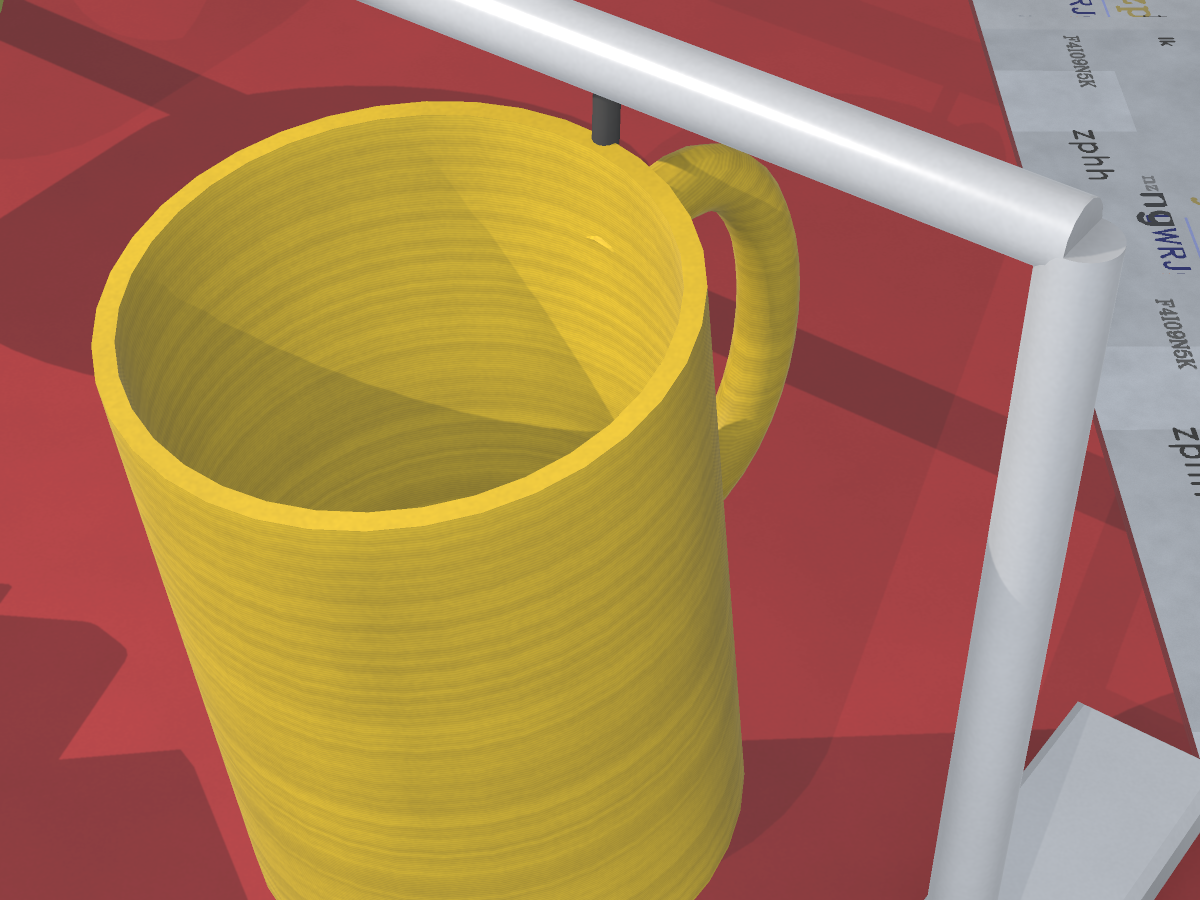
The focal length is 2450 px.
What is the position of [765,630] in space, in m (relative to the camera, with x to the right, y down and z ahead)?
(0.032, 0.035, 0.480)

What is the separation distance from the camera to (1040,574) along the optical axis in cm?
32.5

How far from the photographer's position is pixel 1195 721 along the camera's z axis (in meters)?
1.539

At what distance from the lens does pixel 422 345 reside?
1.225 ft

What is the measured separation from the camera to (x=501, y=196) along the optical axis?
350mm

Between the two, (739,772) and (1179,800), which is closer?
(739,772)

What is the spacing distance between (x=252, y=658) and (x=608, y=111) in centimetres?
8.7

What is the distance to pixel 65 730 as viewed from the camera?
17.92 inches

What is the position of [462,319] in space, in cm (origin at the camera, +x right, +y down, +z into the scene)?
(-2.1, -2.0, 37.0)

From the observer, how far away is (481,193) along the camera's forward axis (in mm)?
350

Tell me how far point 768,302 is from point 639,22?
292 millimetres

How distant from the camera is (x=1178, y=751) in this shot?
44.1 centimetres

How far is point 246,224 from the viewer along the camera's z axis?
1.126 ft

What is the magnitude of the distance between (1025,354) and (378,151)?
0.098 meters

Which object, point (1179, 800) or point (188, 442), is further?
point (1179, 800)

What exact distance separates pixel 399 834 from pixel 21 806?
0.427 feet

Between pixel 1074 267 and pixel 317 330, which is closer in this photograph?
pixel 1074 267

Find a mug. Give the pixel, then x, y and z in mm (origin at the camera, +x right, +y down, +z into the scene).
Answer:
[432, 377], at (-26, -11, 378)
